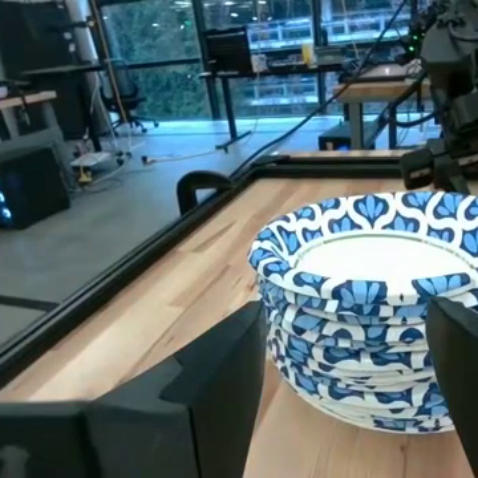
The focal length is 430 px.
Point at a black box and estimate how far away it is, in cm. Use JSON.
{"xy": [21, 181], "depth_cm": 304.5}
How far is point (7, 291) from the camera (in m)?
2.241
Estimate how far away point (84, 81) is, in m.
3.972
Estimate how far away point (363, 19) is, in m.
3.378
